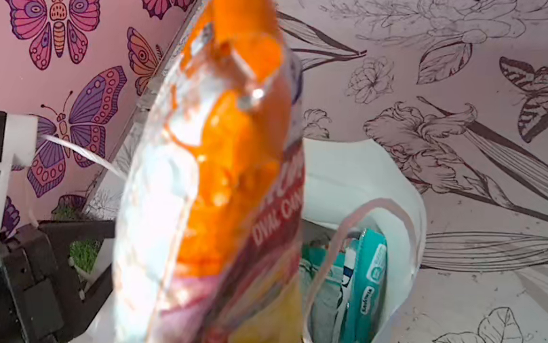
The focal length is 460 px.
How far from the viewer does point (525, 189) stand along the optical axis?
516 millimetres

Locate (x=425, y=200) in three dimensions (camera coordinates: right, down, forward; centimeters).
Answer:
(14.3, 2.3, 54.1)

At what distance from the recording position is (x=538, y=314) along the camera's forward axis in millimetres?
477

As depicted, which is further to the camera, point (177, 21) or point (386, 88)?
point (177, 21)

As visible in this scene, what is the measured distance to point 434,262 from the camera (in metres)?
0.520

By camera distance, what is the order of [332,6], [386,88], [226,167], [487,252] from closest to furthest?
[226,167] < [487,252] < [386,88] < [332,6]

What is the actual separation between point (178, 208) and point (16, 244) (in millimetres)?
226

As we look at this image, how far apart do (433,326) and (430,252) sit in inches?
2.52

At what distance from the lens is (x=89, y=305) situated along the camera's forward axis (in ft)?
0.935

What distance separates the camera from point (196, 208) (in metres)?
0.069

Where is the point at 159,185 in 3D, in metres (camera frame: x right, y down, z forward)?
(-0.018, 0.002, 0.070)

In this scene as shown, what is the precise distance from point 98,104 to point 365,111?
45.1cm

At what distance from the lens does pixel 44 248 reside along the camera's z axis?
247 mm

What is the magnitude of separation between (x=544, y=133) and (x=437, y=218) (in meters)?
0.122

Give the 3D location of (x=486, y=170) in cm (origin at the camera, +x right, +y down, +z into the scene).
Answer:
(19.6, -0.6, 53.5)

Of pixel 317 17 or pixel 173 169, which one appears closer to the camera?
pixel 173 169

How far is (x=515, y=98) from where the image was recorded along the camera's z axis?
0.553 metres

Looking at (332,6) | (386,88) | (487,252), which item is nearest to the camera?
(487,252)

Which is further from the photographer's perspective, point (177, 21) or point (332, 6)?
point (177, 21)

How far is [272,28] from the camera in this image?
7.0 cm

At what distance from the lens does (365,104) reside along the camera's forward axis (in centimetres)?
61.6

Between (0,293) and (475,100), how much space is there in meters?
0.503

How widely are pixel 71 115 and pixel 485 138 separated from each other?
1.915ft
